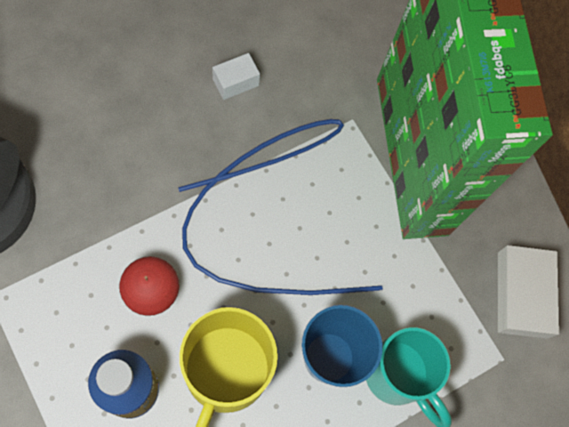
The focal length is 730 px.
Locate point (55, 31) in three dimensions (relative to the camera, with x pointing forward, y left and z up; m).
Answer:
(0.881, 0.277, 0.220)

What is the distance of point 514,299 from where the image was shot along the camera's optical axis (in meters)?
0.792

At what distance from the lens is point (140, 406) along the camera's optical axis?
26.41 inches

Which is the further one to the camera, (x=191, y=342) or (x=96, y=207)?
(x=96, y=207)

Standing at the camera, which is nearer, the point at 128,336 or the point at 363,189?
the point at 128,336

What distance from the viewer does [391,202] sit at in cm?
84.7

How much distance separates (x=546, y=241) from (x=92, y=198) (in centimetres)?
52.3

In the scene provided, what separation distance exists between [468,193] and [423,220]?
0.080 m

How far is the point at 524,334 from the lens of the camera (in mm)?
805

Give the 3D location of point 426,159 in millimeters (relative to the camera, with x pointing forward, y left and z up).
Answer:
(724, -141, 53)

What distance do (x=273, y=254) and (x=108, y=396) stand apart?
24.9 cm

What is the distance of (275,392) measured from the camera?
2.518 ft

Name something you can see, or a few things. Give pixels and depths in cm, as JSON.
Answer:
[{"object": "bottle", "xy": [123, 384], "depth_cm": 63.5}, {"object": "block", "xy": [527, 292], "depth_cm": 79.6}, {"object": "mug", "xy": [413, 373], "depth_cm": 78.2}, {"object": "box", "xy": [458, 108], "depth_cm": 62.6}]

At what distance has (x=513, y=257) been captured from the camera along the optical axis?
0.808 m

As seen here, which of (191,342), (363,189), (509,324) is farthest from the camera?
(363,189)

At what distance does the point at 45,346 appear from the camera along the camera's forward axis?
76.3 centimetres

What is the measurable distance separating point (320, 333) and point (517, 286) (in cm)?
22.3

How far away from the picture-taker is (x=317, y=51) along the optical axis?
2.963 feet
